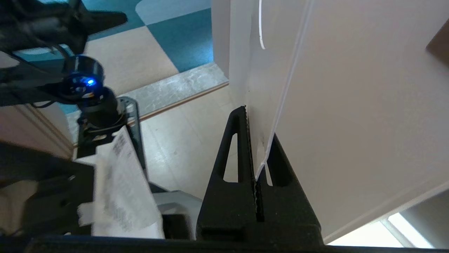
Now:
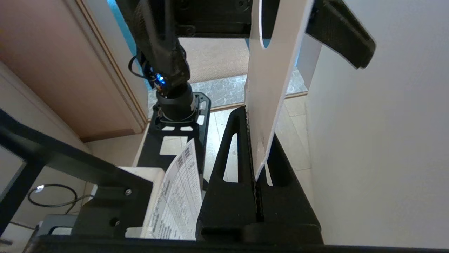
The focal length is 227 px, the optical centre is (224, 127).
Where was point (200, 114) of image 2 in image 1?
[129, 116]
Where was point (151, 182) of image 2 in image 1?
[92, 166]
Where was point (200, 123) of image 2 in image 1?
[131, 124]
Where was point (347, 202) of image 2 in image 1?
hidden
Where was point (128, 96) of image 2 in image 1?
[43, 123]
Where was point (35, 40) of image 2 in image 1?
out of view
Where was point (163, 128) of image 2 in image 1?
[94, 139]
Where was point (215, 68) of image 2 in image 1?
[136, 77]
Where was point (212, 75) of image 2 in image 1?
[134, 84]
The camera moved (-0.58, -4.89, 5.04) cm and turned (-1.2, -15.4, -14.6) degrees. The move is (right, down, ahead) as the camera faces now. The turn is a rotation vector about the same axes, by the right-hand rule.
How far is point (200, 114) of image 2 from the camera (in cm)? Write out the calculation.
In image 1: (129, 116)
Lens distortion: small
Without the rotation = (129, 116) rotated by (1.2, 15.4, 14.6) degrees = (200, 98)
Shift in y = 98 - 114 = -16 px
Pixels from centre = 98 - 127 = -29 px
Depth = (focal length · move down - pixels from centre · move ahead) / shift = (227 · (-4.89) - (-29) · 5.04) / (-16) = (-1110.03 - (-146.16)) / (-16) = -963.87 / (-16) = 60.2 cm
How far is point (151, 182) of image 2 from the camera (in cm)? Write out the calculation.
In image 1: (92, 166)
Lens distortion: small
Without the rotation = (92, 166) rotated by (1.2, 15.4, 14.6) degrees = (160, 134)
Shift in y = 134 - 182 = -48 px
Pixels from centre = 134 - 127 = 7 px
Depth = (focal length · move down - pixels from centre · move ahead) / shift = (227 · (-4.89) - 7 · 5.04) / (-48) = (-1110.03 - 35.28) / (-48) = -1145.31 / (-48) = 23.9 cm
